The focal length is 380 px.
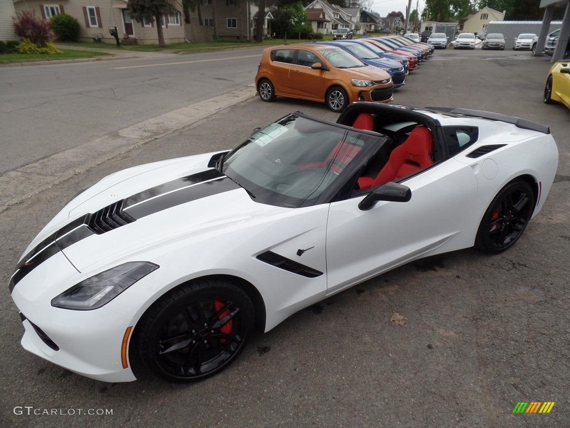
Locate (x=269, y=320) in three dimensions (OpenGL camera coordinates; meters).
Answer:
(-0.10, -0.66, -2.37)

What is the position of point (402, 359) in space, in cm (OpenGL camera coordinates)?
(74, -92, -242)

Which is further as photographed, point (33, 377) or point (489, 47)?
point (489, 47)

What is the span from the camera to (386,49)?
16.0 metres

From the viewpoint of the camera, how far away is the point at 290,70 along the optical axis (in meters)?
10.2

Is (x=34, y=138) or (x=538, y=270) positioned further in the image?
(x=34, y=138)

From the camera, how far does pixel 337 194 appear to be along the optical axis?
2.53 meters

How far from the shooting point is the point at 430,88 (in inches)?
498

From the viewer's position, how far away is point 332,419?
2037mm

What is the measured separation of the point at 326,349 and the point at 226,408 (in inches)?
29.0

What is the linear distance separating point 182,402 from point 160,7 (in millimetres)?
31222

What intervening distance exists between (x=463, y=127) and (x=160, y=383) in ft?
9.89

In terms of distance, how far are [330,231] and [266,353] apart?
0.89m

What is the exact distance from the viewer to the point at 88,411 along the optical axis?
2.08m

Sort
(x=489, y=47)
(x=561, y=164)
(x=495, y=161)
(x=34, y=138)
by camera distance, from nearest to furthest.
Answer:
(x=495, y=161)
(x=561, y=164)
(x=34, y=138)
(x=489, y=47)

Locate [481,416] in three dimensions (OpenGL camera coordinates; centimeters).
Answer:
(105, -108, -204)

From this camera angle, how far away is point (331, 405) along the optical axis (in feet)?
6.95

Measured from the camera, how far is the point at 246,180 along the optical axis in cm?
281

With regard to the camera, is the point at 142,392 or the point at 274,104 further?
the point at 274,104

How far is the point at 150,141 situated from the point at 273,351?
5.50 m

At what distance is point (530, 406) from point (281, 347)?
1.44 meters

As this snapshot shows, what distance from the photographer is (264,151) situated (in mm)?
3084

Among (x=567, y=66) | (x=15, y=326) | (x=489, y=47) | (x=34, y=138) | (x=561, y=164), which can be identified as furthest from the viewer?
(x=489, y=47)
